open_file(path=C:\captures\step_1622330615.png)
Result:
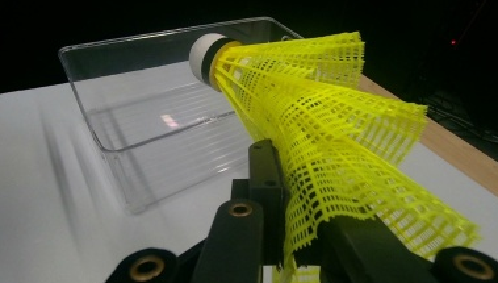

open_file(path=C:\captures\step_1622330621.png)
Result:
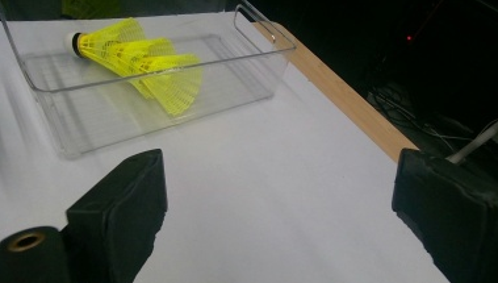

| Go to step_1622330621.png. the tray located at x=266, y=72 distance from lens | 32.8 centimetres |
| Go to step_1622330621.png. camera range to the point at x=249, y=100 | 35.9 centimetres |
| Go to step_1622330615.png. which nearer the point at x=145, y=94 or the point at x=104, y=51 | The point at x=104, y=51 |
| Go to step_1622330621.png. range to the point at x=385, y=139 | 41.4 centimetres |
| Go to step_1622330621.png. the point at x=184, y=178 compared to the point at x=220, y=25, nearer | The point at x=184, y=178 |
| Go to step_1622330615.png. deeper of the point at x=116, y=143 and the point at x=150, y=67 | The point at x=150, y=67 |
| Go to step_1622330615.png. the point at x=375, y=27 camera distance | 137.6 centimetres |
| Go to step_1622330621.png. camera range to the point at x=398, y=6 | 128.1 centimetres |
